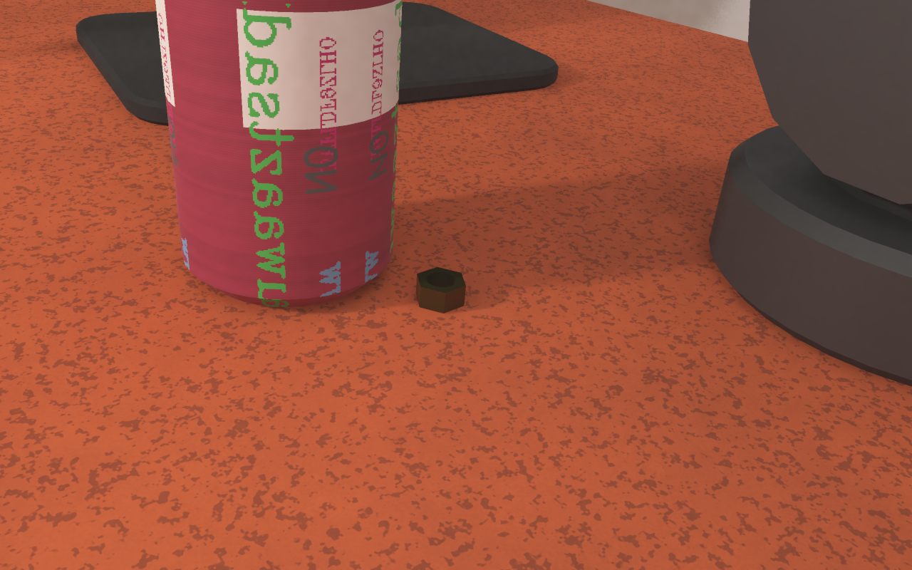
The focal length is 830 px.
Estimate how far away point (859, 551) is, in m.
0.163
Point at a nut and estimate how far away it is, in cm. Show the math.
Pixel: (440, 290)
Opposite edges: (416, 288), (464, 292)
Size in the image = sqrt((464 - 416)**2 + (292 - 288)**2) = 48 px
Physical size ~ 1.3 cm
Depth = focal length * physical size / size in the image = 830 * 1.3 / 48 = 22.5 cm
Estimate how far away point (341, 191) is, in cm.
20.9
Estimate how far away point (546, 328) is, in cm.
22.6
